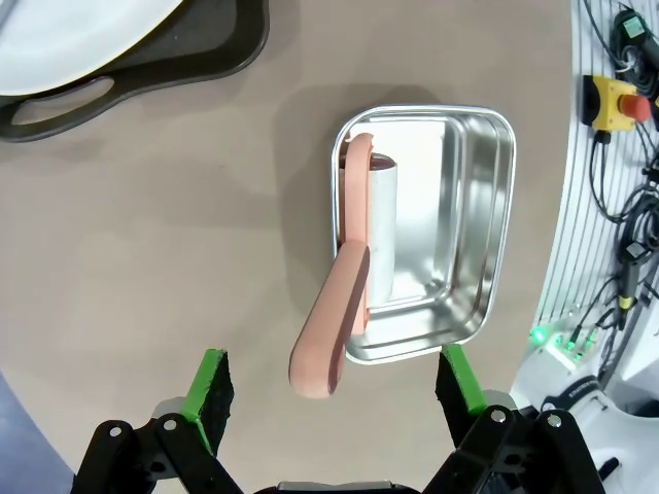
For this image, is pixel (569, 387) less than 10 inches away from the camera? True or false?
false
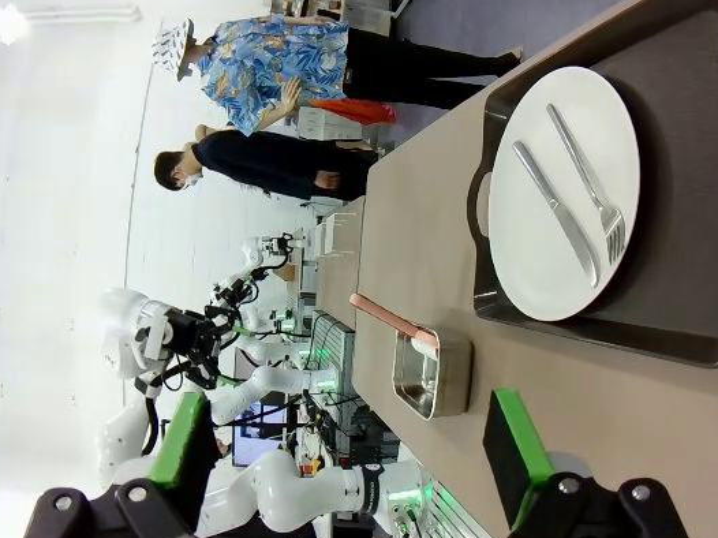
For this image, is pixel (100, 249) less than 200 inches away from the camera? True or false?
true
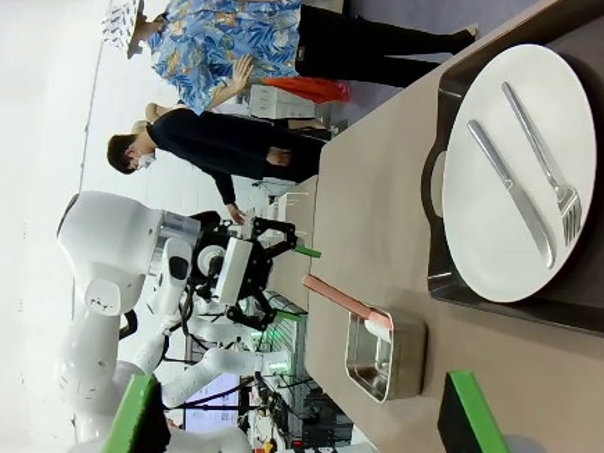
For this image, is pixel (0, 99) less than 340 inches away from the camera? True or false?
true
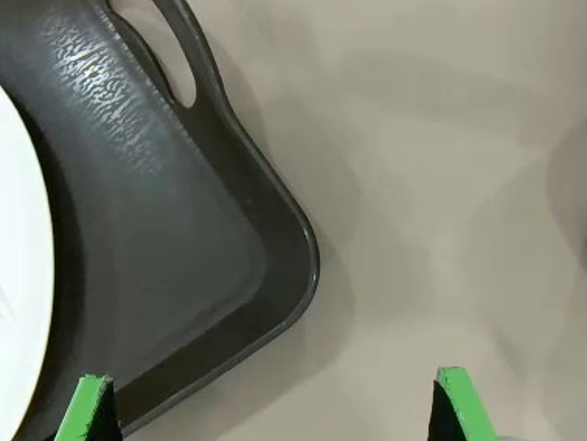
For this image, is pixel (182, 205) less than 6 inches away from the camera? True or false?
false
